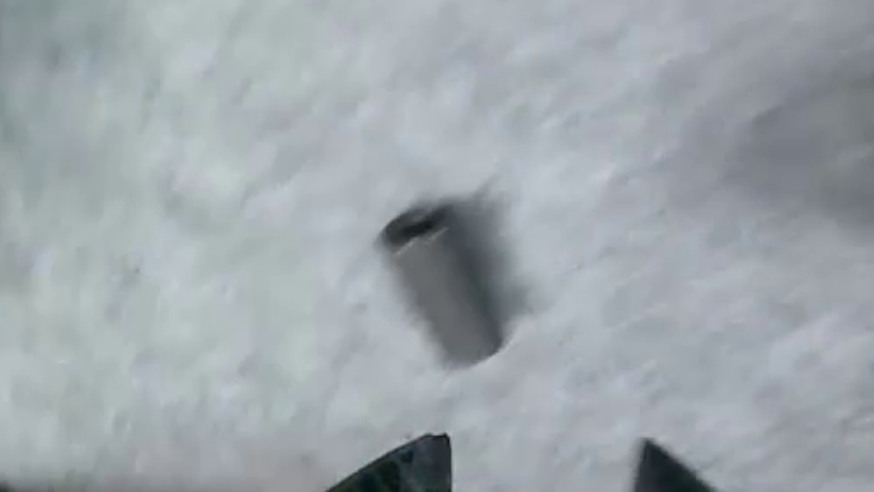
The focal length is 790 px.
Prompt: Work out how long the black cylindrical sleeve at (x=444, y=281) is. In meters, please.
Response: 0.037 meters.

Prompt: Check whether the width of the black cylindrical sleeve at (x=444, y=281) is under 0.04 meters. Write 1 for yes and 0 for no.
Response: 1

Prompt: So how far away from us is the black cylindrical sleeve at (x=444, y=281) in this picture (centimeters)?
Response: 16.9 centimeters.

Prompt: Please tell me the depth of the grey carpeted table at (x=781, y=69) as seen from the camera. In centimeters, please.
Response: 15.4 centimeters.

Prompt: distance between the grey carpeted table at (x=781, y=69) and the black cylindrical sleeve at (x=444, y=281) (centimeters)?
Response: 7.9 centimeters.

